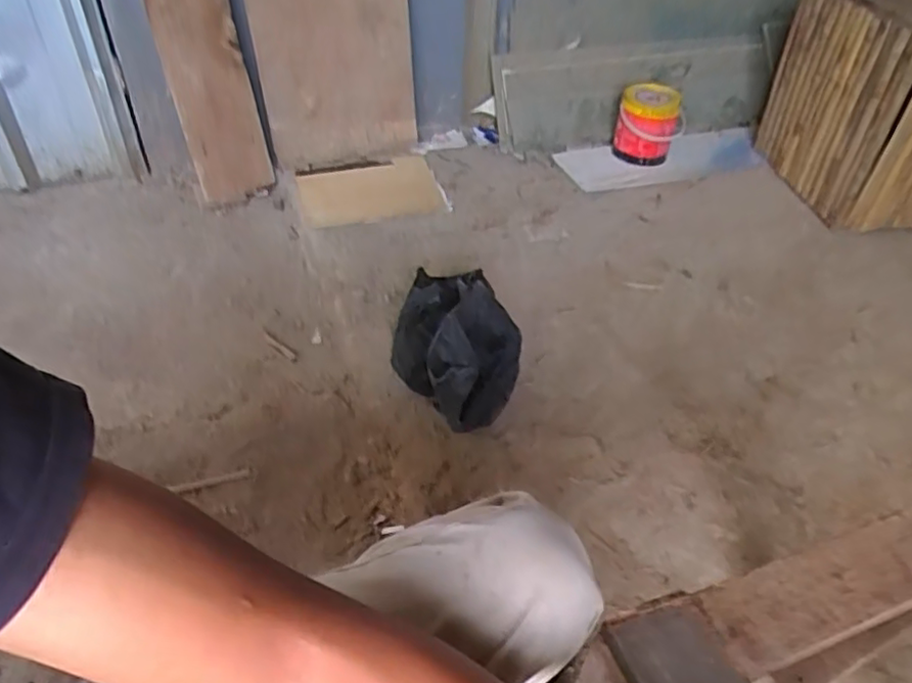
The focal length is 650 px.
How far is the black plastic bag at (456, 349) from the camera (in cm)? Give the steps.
Edge pixels: (455, 274), (455, 432)
Actual span ≈ 24.8 cm
Apparent span = 432 - 274 = 158 px
Distance from the camera = focal length × actual span / apparent span = 650 × 24.8 / 158 = 102.0 cm
